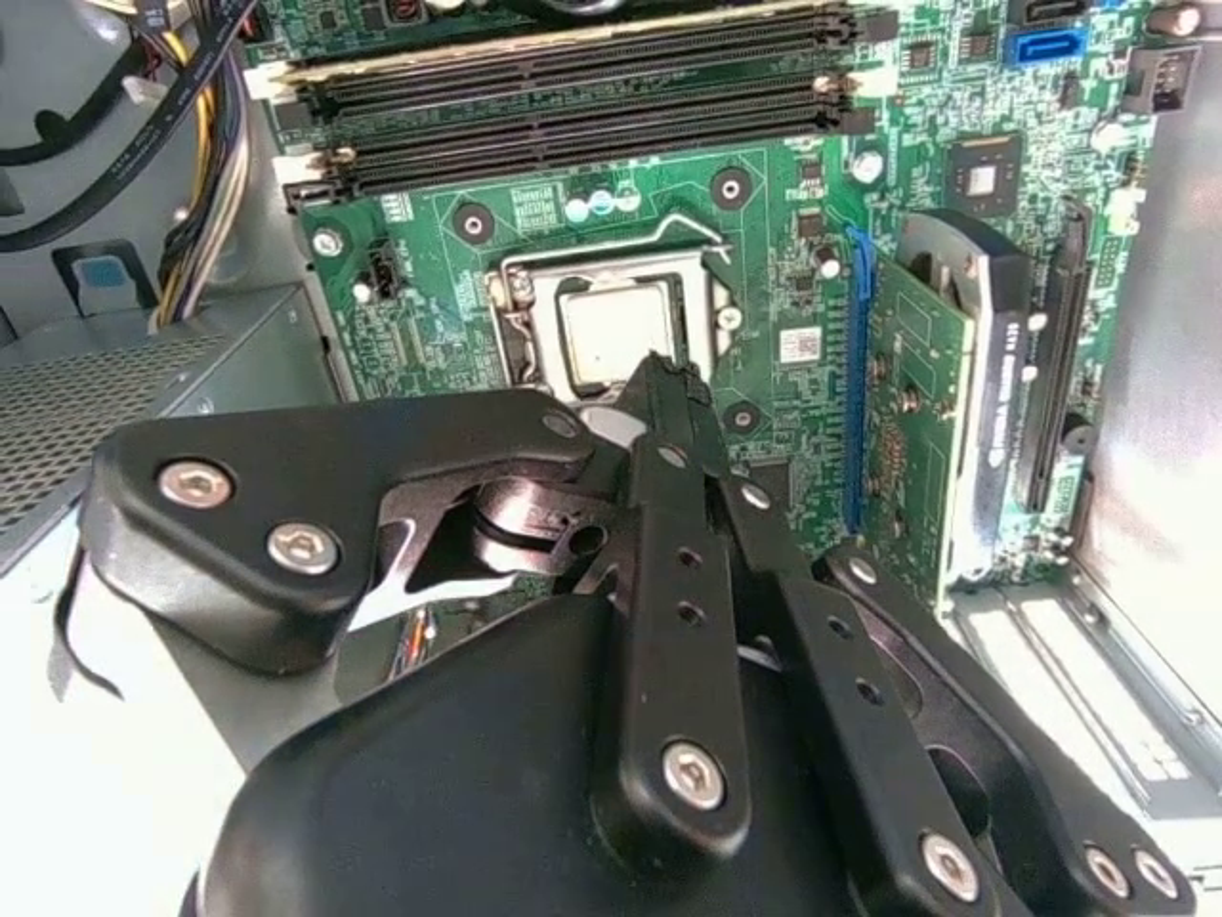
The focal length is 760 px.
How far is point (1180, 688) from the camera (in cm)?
23.7
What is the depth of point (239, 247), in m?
0.232
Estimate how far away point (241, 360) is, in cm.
19.6
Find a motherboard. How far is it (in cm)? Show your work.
Pixel: (863, 209)
Opposite edges: (325, 303), (1117, 303)
Size in pixels = 1117 - 325 = 792 px
True size ≈ 24.6 cm
Distance from the camera = focal length · true size / size in pixels = 760 · 24.6 / 792 = 23.6 cm
